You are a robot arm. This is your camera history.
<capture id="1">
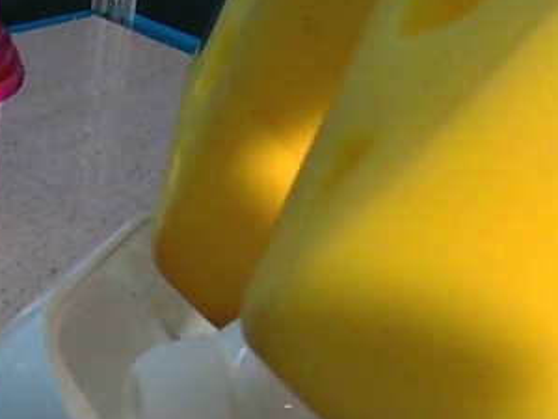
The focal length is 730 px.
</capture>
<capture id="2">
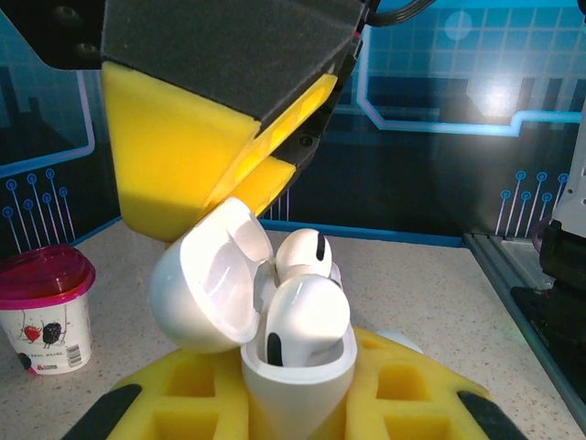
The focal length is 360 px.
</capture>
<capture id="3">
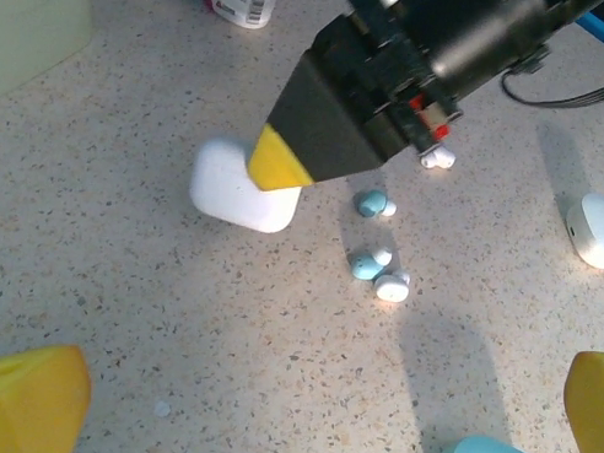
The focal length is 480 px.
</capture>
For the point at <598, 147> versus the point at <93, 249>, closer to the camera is the point at <93, 249>.
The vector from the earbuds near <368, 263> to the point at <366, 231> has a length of 3.6 cm.
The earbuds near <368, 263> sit 29.9 cm from the camera.
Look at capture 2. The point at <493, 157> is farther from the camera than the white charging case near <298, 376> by 60.3 cm.
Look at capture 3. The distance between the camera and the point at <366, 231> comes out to 33.0 cm.
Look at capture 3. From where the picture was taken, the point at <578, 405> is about 8.9 cm away.
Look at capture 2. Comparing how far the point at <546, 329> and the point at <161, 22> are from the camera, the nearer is the point at <161, 22>.
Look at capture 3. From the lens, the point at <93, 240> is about 27.8 cm away.
